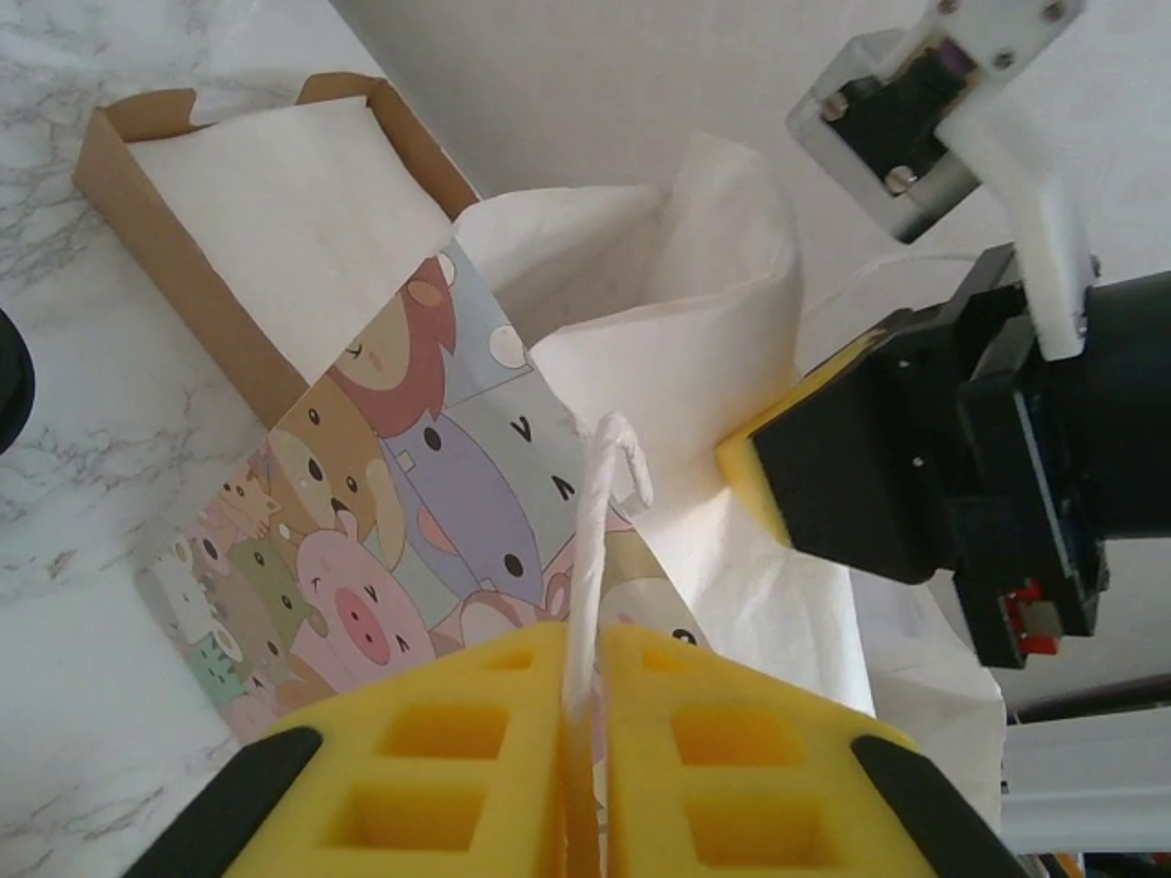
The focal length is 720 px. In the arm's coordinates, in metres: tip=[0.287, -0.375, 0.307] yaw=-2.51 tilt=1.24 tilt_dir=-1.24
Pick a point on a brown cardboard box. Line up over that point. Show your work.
Brown cardboard box: pixel (112, 178)
Going straight down, the gripper lands at: (109, 834)
Offset right in the picture ≈ -0.109 m
Offset up in the picture ≈ 0.282 m
Picture right, in the arm's axes = (cos(yaw), sin(yaw)) = (cos(-2.51), sin(-2.51)) = (-0.807, -0.590)
Picture up, in the arm's axes = (-sin(yaw), cos(yaw)) = (0.590, -0.807)
Move = offset right * picture right + offset up * picture up = -0.109 * (-0.807, -0.590) + 0.282 * (0.590, -0.807) = (0.254, -0.163) m
New position = tip + move = (0.287, -0.375) + (0.254, -0.163) = (0.541, -0.538) m
Distance to move = sqrt(0.254^2 + (-0.163)^2) = 0.302 m
Lined up to begin with (within 0.02 m)? 0.302 >= 0.02, so no
